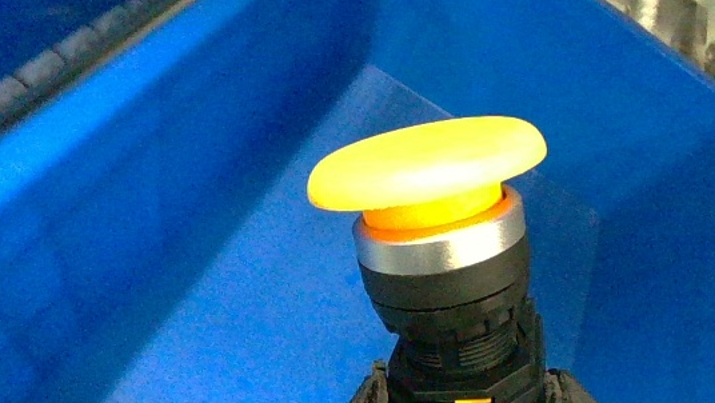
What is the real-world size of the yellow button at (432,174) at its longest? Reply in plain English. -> Around 3.8 cm, longest side.
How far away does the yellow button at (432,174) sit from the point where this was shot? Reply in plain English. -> Roughly 7.7 cm.
